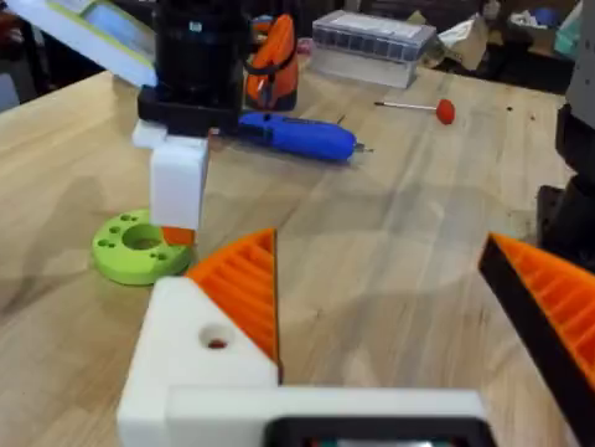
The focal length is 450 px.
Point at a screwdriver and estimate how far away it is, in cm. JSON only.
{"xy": [296, 134], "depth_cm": 56.1}
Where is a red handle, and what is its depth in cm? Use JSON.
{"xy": [446, 112], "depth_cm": 69.4}
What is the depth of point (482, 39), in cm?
153.8
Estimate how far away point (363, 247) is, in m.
0.447
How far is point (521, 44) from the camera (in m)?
1.556
